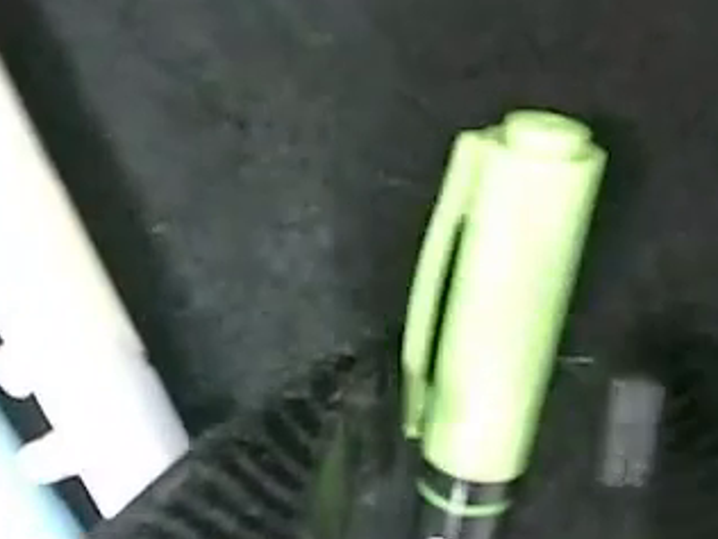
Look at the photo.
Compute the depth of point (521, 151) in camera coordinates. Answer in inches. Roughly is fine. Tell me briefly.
About 4 inches.

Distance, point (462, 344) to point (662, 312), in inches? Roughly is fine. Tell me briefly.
That's roughly 1 inch.

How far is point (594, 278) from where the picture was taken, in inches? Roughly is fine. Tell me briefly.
It's about 4 inches away.

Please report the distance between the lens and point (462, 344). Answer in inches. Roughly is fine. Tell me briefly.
Roughly 4 inches.

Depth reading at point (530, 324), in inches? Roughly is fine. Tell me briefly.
4 inches, roughly.

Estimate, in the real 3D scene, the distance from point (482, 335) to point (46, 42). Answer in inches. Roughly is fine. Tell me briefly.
Roughly 2 inches in a straight line.

